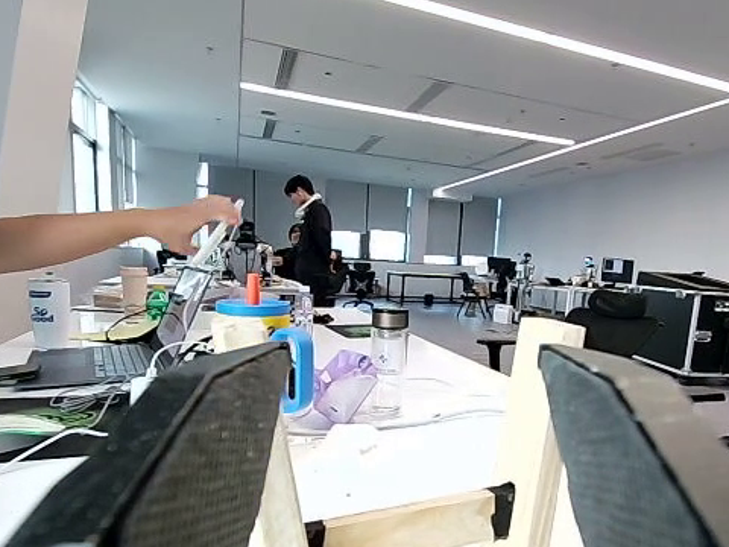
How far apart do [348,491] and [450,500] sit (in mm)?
325

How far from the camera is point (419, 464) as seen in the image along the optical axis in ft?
1.90

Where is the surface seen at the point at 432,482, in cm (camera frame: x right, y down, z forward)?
(8.2, 25.4, 53.1)

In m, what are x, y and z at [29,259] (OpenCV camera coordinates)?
(-0.552, -0.020, 0.830)

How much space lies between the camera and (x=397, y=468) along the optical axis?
565 millimetres

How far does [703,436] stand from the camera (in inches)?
2.19

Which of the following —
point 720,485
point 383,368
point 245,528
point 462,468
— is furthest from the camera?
point 383,368

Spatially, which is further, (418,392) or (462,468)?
(418,392)

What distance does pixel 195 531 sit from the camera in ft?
0.21

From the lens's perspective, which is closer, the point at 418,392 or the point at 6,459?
the point at 6,459

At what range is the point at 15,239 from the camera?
0.82 m

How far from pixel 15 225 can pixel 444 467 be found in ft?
2.59

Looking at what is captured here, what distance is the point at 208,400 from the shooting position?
0.07 meters

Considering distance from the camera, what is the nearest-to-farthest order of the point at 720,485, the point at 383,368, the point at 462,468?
the point at 720,485, the point at 462,468, the point at 383,368

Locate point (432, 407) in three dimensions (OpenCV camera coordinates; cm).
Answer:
(12.1, 24.2, 79.7)

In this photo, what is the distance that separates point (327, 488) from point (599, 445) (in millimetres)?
508

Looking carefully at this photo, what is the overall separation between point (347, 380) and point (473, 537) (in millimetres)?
506

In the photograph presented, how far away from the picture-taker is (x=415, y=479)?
536 millimetres

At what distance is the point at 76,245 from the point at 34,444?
0.36 m

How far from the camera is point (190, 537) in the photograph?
62mm

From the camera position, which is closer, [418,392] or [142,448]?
[142,448]

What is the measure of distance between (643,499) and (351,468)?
556mm

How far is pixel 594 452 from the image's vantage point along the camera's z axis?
0.226 ft
